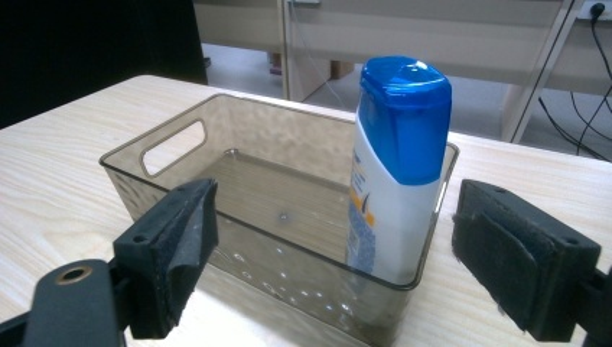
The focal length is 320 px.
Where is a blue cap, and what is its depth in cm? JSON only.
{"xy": [406, 96], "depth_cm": 11.9}
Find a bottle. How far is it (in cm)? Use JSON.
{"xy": [401, 122], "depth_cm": 12.2}
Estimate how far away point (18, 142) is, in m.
0.437
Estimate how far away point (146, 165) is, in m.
0.382
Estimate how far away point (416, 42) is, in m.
1.307
